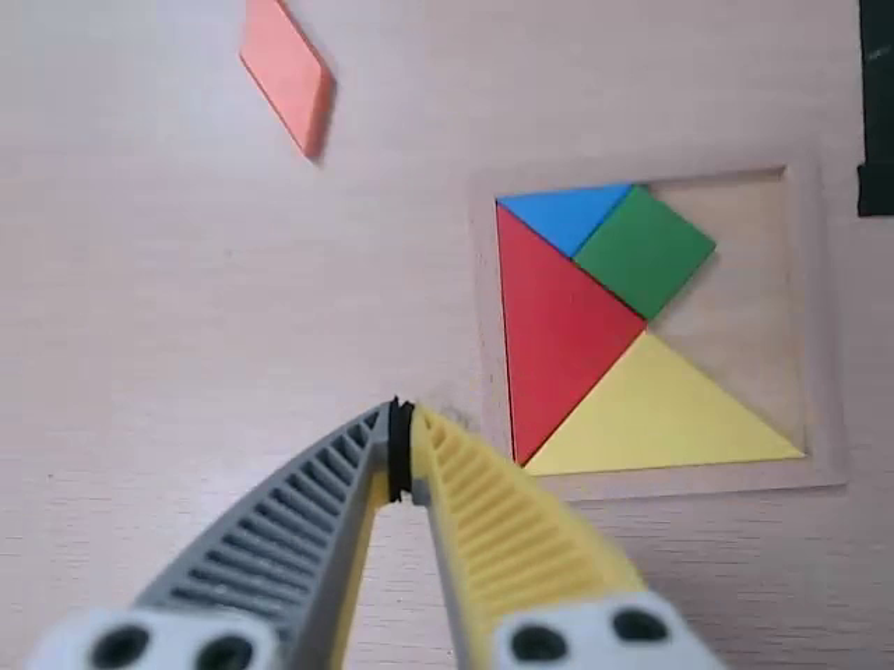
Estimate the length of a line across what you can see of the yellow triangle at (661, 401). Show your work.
Actual size ~ 4.6 cm
Opposite edges: (657, 337), (666, 467)
Size in pixels = sqrt((666 - 657)**2 + (467 - 337)**2) = 130 px
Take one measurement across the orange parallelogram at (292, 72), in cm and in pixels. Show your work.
Actual size ~ 2.7 cm
Opposite edges: (262, 93), (321, 54)
Size in pixels = sqrt((321 - 262)**2 + (93 - 54)**2) = 71 px
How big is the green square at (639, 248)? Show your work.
Actual size ~ 3.6 cm
Opposite edges: (605, 220), (685, 285)
Size in pixels = sqrt((685 - 605)**2 + (285 - 220)**2) = 103 px
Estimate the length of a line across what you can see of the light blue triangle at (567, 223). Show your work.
Actual size ~ 2.4 cm
Opposite edges: (564, 190), (571, 256)
Size in pixels = sqrt((571 - 564)**2 + (256 - 190)**2) = 66 px
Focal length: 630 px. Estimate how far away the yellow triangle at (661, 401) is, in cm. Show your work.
Distance = focal length * actual size / size in pixels = 630 * 4.6 / 130 = 22.3 cm
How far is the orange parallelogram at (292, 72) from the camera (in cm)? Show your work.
Distance = focal length * actual size / size in pixels = 630 * 2.7 / 71 = 24.0 cm
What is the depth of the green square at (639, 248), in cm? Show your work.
Distance = focal length * actual size / size in pixels = 630 * 3.6 / 103 = 22.0 cm
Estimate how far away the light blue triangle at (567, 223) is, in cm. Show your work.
Distance = focal length * actual size / size in pixels = 630 * 2.4 / 66 = 22.9 cm
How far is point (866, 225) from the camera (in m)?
0.22
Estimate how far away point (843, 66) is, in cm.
22.5
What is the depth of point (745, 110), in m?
0.23
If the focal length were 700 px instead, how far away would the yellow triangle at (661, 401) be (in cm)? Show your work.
Distance = focal length * actual size / size in pixels = 700 * 4.6 / 130 = 24.8 cm
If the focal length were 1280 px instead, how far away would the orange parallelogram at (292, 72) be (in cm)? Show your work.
Distance = focal length * actual size / size in pixels = 1280 * 2.7 / 71 = 48.7 cm
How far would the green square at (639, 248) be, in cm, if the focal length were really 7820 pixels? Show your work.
Distance = focal length * actual size / size in pixels = 7820 * 3.6 / 103 = 273.3 cm
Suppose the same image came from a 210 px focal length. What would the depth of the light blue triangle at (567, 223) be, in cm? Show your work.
Distance = focal length * actual size / size in pixels = 210 * 2.4 / 66 = 7.6 cm
